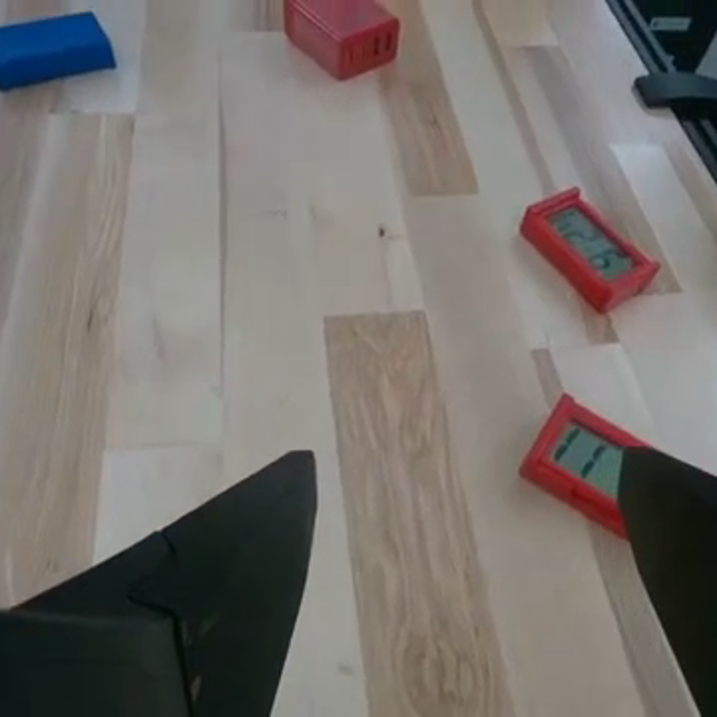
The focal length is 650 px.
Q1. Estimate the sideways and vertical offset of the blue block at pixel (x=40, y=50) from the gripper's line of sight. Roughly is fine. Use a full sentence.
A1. In the plane perpendicular to the gripper's axis, the tool must move to align with the blue block at pixel (x=40, y=50) by 0.21 m to the left and 0.10 m up.

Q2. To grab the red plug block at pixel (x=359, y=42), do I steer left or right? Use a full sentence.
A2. Aligning the TCP with the red plug block at pixel (x=359, y=42) requires a shift to the left.

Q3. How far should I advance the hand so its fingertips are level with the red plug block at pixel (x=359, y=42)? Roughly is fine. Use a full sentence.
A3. The approach depth from the fingertips to the red plug block at pixel (x=359, y=42) is about 0.32 m.

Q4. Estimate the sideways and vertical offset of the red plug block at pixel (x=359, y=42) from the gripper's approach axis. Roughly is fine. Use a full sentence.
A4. The alignment correction needed for the red plug block at pixel (x=359, y=42) in the gripper's own frame is 0.05 m to the left and 0.10 m up.

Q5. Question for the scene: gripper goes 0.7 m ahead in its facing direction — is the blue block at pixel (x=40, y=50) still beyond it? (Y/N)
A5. N

